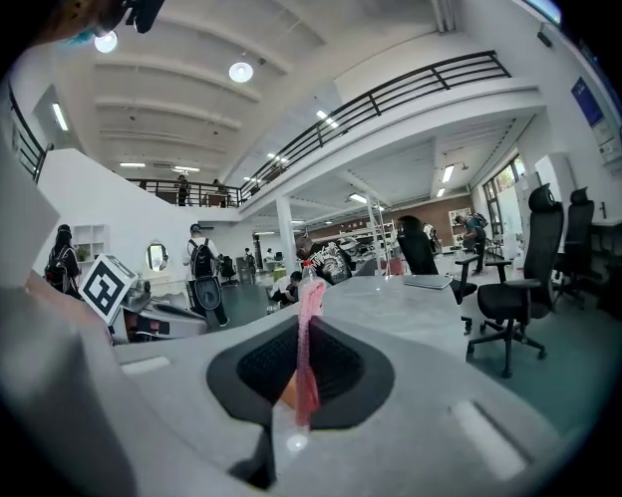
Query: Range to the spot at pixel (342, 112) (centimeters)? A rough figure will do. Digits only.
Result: 235
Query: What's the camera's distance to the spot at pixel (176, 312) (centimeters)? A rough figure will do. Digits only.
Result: 19
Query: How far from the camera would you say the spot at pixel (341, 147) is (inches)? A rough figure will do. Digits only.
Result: 90
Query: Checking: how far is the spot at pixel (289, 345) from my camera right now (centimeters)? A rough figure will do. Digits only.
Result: 9
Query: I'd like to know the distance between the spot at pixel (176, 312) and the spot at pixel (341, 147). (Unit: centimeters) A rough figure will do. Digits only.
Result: 290
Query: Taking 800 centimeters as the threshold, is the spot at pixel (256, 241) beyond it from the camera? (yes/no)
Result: no
